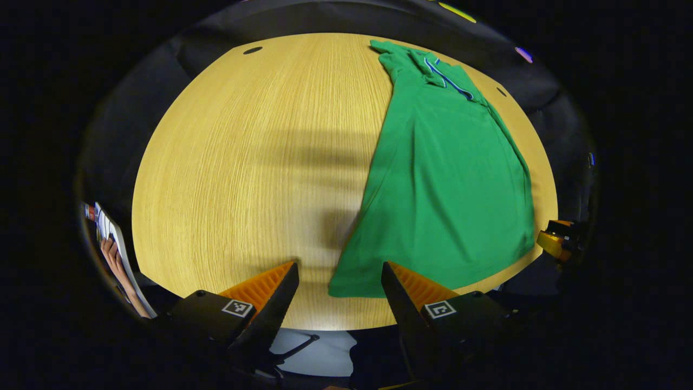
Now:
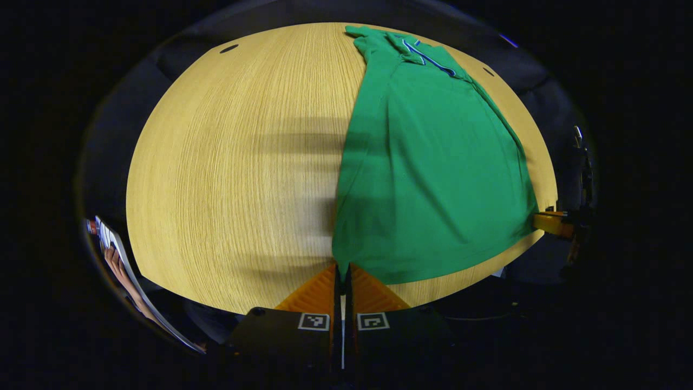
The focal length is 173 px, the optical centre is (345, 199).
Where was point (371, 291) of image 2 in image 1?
on the gripper
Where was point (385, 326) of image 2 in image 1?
on the gripper
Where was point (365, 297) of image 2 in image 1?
on the gripper
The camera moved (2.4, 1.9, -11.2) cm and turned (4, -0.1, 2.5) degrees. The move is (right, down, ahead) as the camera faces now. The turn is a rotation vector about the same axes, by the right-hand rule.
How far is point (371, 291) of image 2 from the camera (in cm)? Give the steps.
In image 1: it moves with the camera, so can't triangulate
Depth ~ 9.8 cm
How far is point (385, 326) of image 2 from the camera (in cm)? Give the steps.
In image 1: it moves with the camera, so can't triangulate
Depth ~ 5.5 cm
